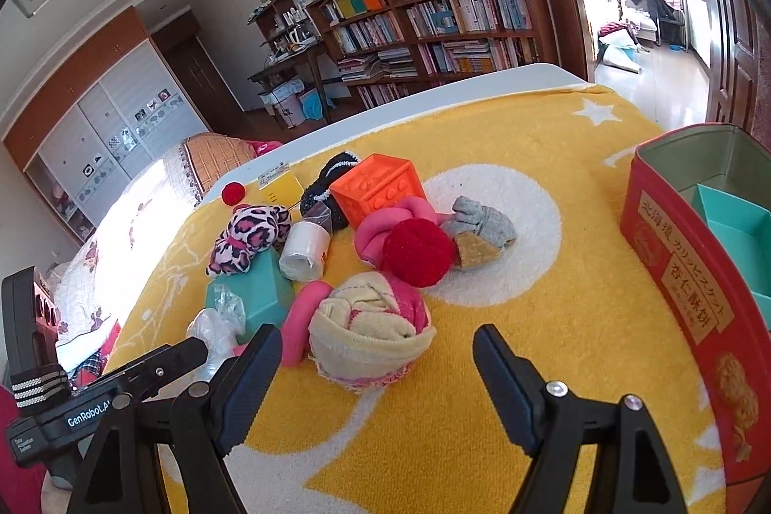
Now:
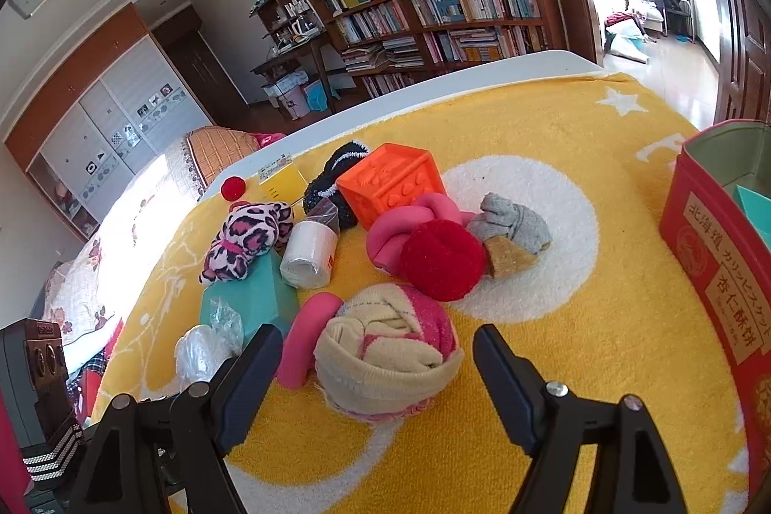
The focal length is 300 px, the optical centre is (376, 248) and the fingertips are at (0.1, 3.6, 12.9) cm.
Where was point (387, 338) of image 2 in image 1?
[369, 312]
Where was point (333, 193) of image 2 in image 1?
[327, 197]
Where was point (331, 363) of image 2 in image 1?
[323, 333]
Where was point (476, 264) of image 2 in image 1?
[446, 255]
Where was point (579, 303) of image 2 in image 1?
[540, 289]
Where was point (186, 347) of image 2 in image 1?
[194, 328]
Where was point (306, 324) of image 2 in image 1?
[301, 308]
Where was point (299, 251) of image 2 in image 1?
[296, 247]
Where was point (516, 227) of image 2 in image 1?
[482, 225]
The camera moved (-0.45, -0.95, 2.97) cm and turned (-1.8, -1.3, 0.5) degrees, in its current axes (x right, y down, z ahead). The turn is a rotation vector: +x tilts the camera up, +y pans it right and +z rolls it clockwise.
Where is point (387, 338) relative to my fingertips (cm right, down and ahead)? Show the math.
In image 1: (369, 312)
Lens distortion: small
Corrected for the turn = (369, 312) rotated by (1.8, 1.3, -0.5) degrees = (376, 302)
Disparity in y = 302 − 338 = -36 px
Pixels from centre = 302 − 248 = 54 px
Depth = (focal length × move down − pixels from centre × move ahead) / disparity = (300 × (-0.95) − 54 × 2.97) / (-36) = (-285 − 160.38) / (-36) = -445.38 / (-36) = 12.4 cm
Right of the camera ≈ 0.5 cm
Down from the camera ≈ 3.9 cm
From the fingertips = (right, down, depth) − fingertips = (0.5, 3.9, 12.4) − (0.1, 3.6, 12.9) = (0.4, 0.3, -0.5) cm
If I closed now, would that point be between the fingertips? yes
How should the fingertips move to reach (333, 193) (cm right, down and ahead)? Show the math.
In image 1: (327, 197)
Lens distortion: small
Corrected for the turn = (327, 197) rotated by (1.8, 1.3, -0.5) degrees = (333, 188)
Disparity in y = 188 − 193 = -5 px, too small to triangulate
Depth ≈ 22.3 cm
Right of the camera = (x − centre x) × depth / focal length = (333 − 376) × 22.3 / 300 = -3.2 cm
Down from the camera = (y − centre y) × depth / focal length = (193 − 248) × 22.3 / 300 = -4.1 cm
From the fingertips = (right, down, depth) − fingertips = (-3.2, -4.1, 22.3) − (0.1, 3.6, 12.9) = (-3.3, -7.7, 9.4) cm
If I closed now, would that point be between the fingertips? no
